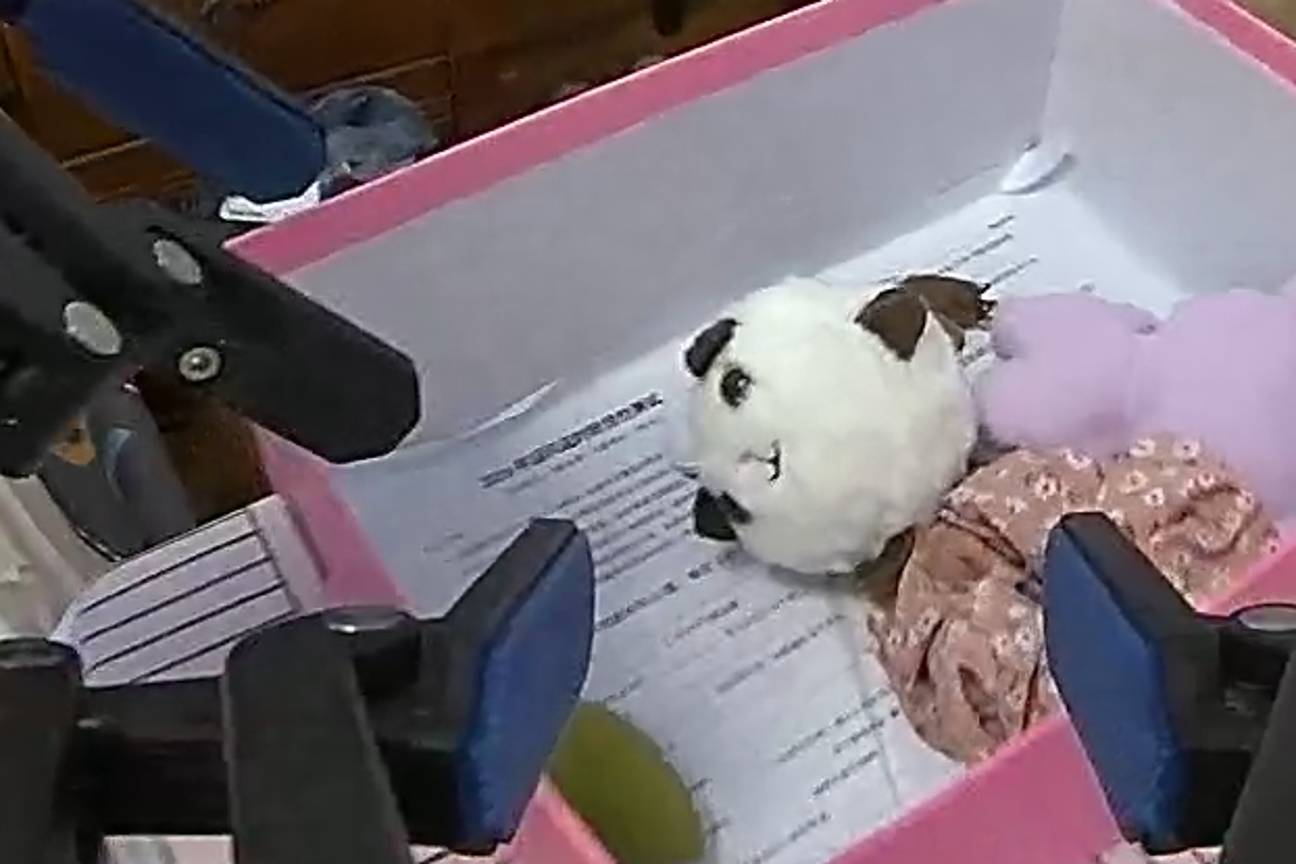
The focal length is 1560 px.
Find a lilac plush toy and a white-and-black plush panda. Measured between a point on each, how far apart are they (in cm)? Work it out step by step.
Lilac plush toy: pixel (1240, 375), depth ≈ 40.7 cm
White-and-black plush panda: pixel (824, 413), depth ≈ 37.4 cm
Offset across the image ≈ 11.2 cm
Depth offset = 40.7 - 37.4 = 3.3 cm
Straight-line distance = sqrt(offset across the image^2 + depth offset^2) = sqrt(11.2^2 + 3.3^2) = 11.7 cm
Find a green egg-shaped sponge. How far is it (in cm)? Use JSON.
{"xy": [615, 769], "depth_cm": 33.9}
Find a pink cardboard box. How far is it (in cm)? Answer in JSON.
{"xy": [1042, 92], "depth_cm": 52.1}
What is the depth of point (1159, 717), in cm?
10.1
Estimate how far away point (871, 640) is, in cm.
39.7
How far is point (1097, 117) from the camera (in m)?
0.509
